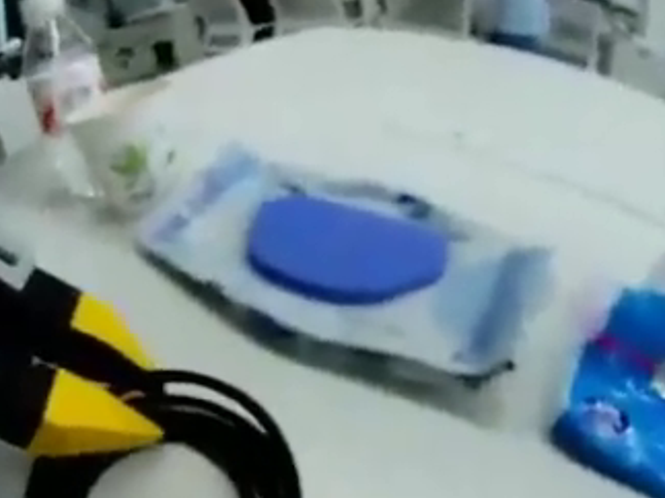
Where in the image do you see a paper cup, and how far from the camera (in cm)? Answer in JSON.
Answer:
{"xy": [126, 159], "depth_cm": 24.7}

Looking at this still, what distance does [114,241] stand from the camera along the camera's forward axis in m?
0.259

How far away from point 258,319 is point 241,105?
0.335 meters

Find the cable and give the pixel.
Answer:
(143,480)

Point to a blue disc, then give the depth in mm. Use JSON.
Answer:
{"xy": [348, 252], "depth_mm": 215}

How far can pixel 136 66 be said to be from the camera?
4.030 m

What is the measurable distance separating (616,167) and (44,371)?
439 mm

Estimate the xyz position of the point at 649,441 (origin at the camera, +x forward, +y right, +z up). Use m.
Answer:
(0.125, 0.128, -0.065)

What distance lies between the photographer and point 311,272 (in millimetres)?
202

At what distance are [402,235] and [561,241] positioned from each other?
0.342ft

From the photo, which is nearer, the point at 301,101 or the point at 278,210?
the point at 278,210

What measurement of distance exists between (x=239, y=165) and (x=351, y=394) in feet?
0.574

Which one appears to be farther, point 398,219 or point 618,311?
point 398,219

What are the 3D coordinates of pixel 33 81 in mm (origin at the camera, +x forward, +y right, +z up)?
(257, -214, 141)

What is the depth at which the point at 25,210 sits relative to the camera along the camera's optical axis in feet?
1.043

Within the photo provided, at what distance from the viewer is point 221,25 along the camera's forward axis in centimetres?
257.6

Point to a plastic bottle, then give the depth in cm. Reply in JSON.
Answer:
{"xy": [62, 77], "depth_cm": 25.7}

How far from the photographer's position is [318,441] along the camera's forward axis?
0.146 meters

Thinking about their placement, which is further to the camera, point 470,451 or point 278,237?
point 278,237

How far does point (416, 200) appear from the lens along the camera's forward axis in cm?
26.4

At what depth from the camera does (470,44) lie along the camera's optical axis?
30.82 inches
